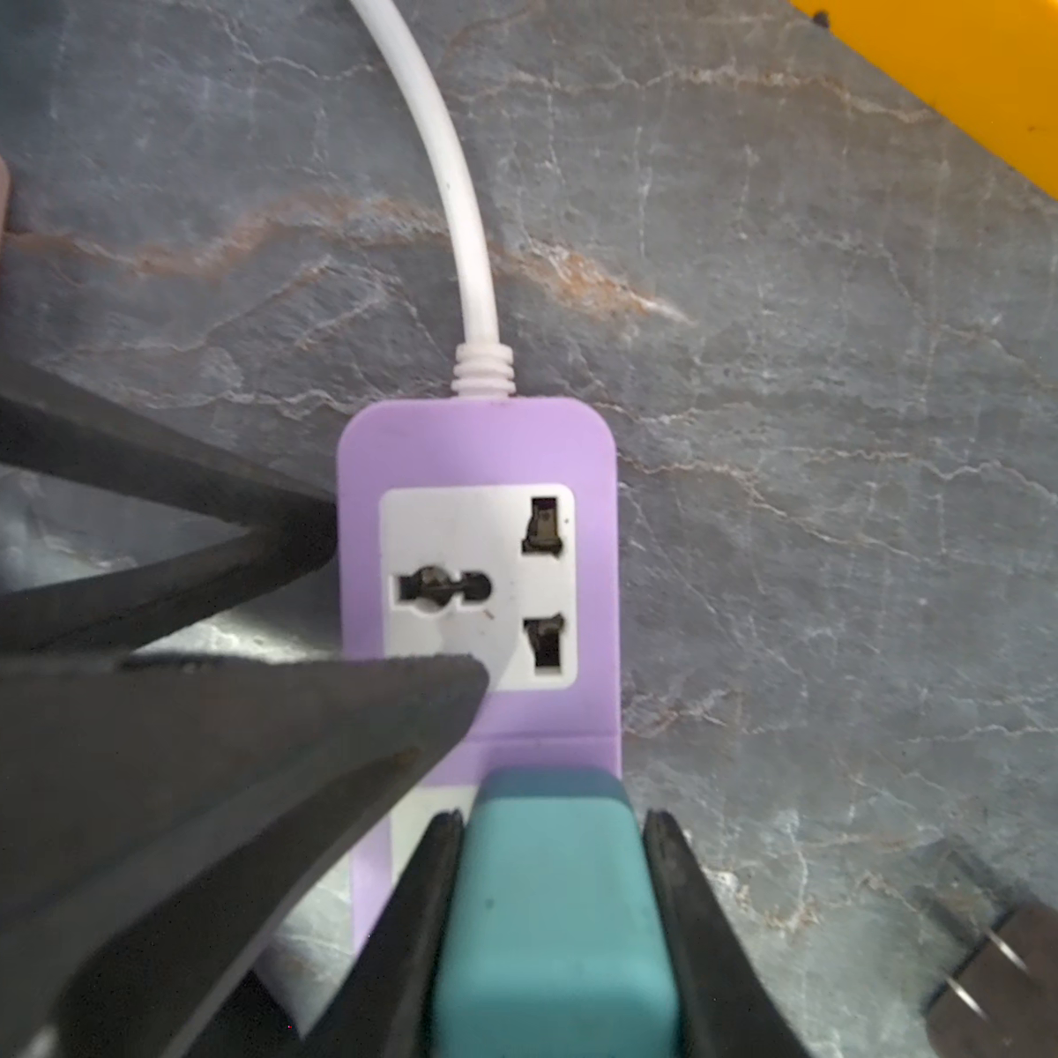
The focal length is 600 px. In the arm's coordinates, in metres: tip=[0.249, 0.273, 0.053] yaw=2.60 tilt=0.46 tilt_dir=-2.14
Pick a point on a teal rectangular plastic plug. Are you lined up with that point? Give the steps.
Teal rectangular plastic plug: pixel (553, 924)
Where the gripper would land: (540, 849)
Gap right in the picture: about 0.001 m
Gap up in the picture: about 0.008 m, ignoring height (the point only appears below the landing spot because of the viewpoint)
Picture right, in the arm's axes = (cos(yaw), sin(yaw)) = (cos(2.60), sin(2.60)) = (-0.857, 0.516)
Picture up, in the arm's axes = (-sin(yaw), cos(yaw)) = (-0.516, -0.857)
Move = gap right * picture right + gap up * picture up = 0.001 * (-0.857, 0.516) + 0.008 * (-0.516, -0.857) = (-0.005, -0.006) m
Goal = tip + move = (0.249, 0.273) + (-0.005, -0.006) = (0.244, 0.267) m
Length of the move = sqrt((-0.005)^2 + (-0.006)^2) = 0.008 m
Lined up (within 0.02 m)? 0.008 < 0.02, so yes
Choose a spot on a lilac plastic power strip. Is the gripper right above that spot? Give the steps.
Lilac plastic power strip: pixel (480, 439)
Where the gripper would land: (540, 849)
Gap right in the picture: about -0.010 m
Gap up in the picture: about 0.062 m
Picture right, in the arm's axes = (cos(yaw), sin(yaw)) = (cos(2.60), sin(2.60)) = (-0.857, 0.516)
Picture up, in the arm's axes = (-sin(yaw), cos(yaw)) = (-0.516, -0.857)
Move = gap right * picture right + gap up * picture up = -0.010 * (-0.857, 0.516) + 0.062 * (-0.516, -0.857) = (-0.023, -0.058) m
Goal = tip + move = (0.249, 0.273) + (-0.023, -0.058) = (0.226, 0.215) m
Length of the move = sqrt((-0.023)^2 + (-0.058)^2) = 0.062 m
Lined up (within 0.02 m)? 0.062 >= 0.02, so no
